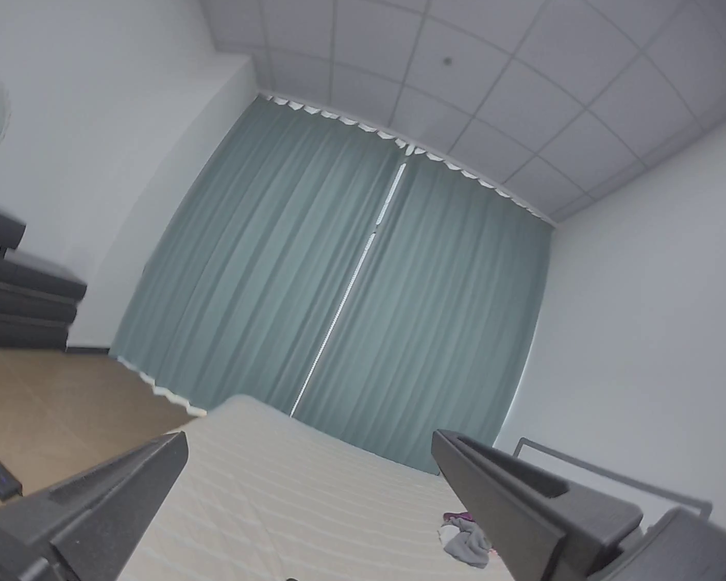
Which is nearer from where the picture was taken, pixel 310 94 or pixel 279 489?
pixel 279 489

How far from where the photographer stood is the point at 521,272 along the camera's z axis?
233.7 centimetres

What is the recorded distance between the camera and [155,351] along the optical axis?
5.637 ft

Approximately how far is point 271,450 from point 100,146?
2.313 meters

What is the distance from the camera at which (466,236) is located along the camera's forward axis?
230.3cm

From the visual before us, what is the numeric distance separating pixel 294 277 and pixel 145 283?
1321 millimetres

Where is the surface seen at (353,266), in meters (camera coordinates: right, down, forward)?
(-0.070, -0.183, 2.089)

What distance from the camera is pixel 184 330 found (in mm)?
1793

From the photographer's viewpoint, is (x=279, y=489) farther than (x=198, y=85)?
No

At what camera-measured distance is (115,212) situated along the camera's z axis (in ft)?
4.541

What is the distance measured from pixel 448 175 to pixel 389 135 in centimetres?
65.7

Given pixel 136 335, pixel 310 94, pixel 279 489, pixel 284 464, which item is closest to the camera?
pixel 279 489

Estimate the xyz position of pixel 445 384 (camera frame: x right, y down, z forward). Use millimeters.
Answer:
(666, 725, 2038)

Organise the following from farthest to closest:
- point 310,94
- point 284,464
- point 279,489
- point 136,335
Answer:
point 310,94, point 136,335, point 284,464, point 279,489

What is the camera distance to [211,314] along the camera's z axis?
6.086 ft

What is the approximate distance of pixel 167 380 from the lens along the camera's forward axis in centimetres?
169.1

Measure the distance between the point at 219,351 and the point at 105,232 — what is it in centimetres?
126.0

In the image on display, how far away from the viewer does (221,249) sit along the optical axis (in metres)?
1.961

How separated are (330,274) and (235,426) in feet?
4.323

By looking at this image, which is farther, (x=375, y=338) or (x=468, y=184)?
(x=468, y=184)

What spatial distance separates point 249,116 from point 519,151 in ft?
8.106

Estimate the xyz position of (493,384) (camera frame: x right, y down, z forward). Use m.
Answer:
(1.121, 0.766, 2.111)

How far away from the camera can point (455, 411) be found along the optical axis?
2018 millimetres
